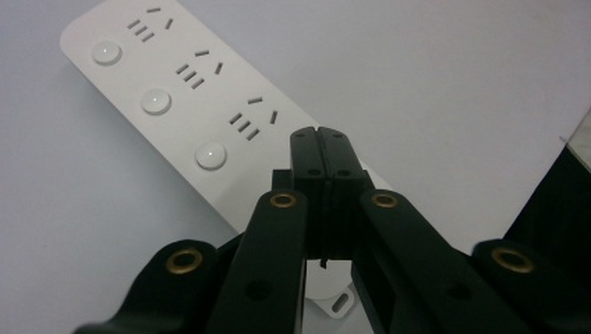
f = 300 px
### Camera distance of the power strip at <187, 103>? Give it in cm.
I'd say 15.7cm.

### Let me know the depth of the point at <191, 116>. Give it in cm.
It's roughly 15.5cm from the lens.

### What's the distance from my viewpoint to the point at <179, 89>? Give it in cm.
Around 16.0cm.

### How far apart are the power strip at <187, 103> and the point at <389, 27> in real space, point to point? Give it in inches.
About 6.2in, straight-line.

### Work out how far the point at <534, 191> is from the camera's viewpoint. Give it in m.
Around 0.192m.

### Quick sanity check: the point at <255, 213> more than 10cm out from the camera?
No.

